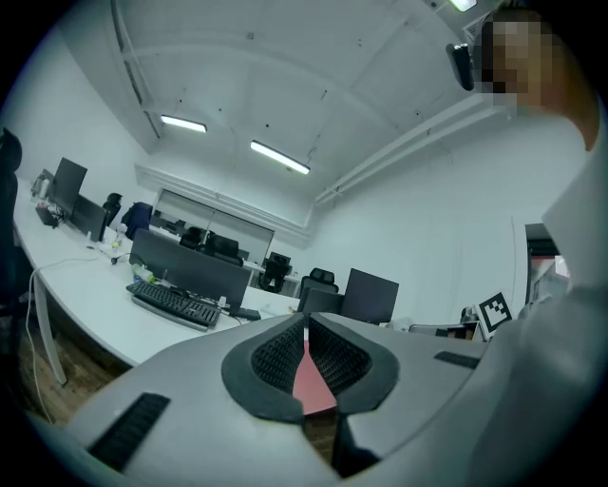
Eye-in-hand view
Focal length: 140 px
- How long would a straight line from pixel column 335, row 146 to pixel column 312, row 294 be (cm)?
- ~271.3 cm
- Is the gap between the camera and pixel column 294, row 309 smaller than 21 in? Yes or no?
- No
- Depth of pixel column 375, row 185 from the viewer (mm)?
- ~2267 mm
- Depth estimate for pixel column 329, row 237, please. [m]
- ~3.195 m
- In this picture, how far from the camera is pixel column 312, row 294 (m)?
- ~0.932 m
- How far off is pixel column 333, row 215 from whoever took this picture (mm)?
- ~3377 mm
